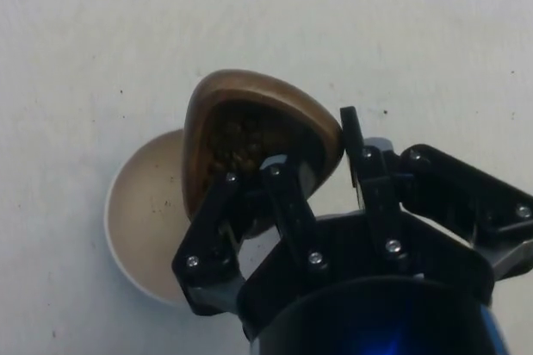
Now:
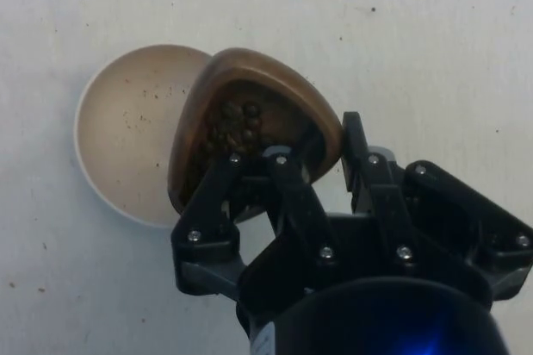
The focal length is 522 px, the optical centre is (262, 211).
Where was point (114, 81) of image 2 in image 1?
[146, 164]
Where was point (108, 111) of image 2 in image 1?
[137, 193]
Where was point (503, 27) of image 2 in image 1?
[505, 129]
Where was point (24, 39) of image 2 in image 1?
[63, 127]
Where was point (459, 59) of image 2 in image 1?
[466, 157]
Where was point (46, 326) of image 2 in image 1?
out of view
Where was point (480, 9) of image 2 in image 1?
[482, 113]
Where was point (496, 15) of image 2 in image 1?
[497, 119]
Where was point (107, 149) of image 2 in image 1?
[132, 230]
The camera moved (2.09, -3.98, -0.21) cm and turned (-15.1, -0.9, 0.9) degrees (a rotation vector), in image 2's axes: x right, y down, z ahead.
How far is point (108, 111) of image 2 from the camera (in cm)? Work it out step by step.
Match in image 1: (137, 193)
Lens distortion: small
Corrected for the turn = (137, 193) rotated by (15.1, 0.9, -0.9) degrees = (139, 53)
Disparity in y = 53 - 111 = -58 px
Pixels from centre = 53 - 211 = -158 px
Depth = (focal length * move down - pixels from centre * move ahead) / disparity = (522 * (-3.98) - (-158) * (-0.21)) / (-58) = (-2077.56 - 33.18) / (-58) = -2110.74 / (-58) = 36.4 cm
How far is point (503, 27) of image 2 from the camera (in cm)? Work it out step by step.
Match in image 1: (505, 129)
Lens distortion: small
Corrected for the turn = (505, 129) rotated by (15.1, 0.9, -0.9) degrees = (533, -27)
Disparity in y = -27 - 27 = -54 px
Pixels from centre = -27 - 211 = -238 px
Depth = (focal length * move down - pixels from centre * move ahead) / disparity = (522 * (-3.98) - (-238) * (-0.21)) / (-54) = (-2077.56 - 49.98) / (-54) = -2127.54 / (-54) = 39.4 cm
